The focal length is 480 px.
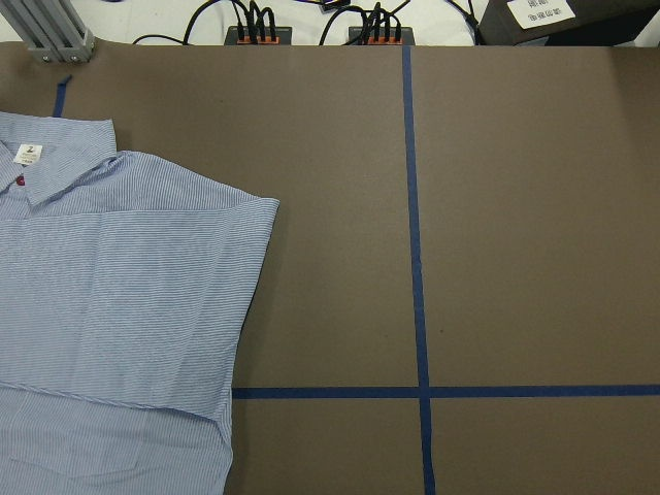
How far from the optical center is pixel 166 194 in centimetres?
50.7

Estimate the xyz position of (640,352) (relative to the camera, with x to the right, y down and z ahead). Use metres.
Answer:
(0.298, 0.102, 0.458)

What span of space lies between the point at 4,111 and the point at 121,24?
0.256 metres

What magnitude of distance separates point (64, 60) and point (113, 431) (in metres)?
0.417

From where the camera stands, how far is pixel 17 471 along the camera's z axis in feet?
1.359

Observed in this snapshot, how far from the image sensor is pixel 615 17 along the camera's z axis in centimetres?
64.0

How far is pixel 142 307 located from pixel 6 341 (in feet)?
0.420

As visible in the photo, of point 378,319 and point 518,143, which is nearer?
point 378,319

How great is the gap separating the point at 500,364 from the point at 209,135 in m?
0.387

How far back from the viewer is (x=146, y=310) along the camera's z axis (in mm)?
465

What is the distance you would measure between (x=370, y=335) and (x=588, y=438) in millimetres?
216

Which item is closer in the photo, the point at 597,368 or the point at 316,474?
the point at 316,474

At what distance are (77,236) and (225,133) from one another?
0.188 m

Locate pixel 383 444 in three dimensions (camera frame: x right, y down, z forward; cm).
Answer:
(4.7, 17.9, 42.9)

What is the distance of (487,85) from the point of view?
55.6cm

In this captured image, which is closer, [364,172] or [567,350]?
[567,350]

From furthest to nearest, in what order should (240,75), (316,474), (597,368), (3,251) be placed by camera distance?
(240,75)
(3,251)
(597,368)
(316,474)

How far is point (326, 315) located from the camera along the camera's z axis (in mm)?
467

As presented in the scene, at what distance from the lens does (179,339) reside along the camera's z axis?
1.484ft

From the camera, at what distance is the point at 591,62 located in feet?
1.866

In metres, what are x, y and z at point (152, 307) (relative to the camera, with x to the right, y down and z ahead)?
(-0.175, 0.060, 0.466)

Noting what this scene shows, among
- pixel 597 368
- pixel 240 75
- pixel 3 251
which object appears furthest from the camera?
pixel 240 75

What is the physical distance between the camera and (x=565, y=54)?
0.572 meters
